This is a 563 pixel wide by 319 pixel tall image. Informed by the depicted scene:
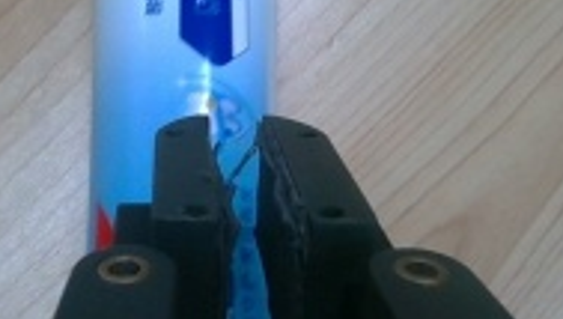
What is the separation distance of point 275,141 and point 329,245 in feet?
0.087

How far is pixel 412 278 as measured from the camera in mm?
77

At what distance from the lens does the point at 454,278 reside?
7.7cm

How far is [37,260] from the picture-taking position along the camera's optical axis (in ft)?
0.462

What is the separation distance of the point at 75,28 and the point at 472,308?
0.124 meters

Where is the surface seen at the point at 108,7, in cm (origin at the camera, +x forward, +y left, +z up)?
(13.8, 3.8, 3.3)

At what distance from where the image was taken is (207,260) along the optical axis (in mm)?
80

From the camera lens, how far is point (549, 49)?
185 millimetres

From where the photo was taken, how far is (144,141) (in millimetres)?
116

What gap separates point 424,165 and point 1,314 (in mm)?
107

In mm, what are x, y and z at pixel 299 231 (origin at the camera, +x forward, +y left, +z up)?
(84, -2, -9)

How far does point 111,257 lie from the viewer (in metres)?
0.076

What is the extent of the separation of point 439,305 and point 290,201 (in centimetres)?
2.6

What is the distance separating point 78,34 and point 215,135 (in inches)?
2.56

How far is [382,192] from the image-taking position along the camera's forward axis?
0.163 metres

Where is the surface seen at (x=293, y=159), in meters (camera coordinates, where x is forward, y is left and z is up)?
(0.098, -0.001, 0.000)

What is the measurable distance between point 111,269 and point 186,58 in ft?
0.194

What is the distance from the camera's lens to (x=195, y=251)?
0.080 meters
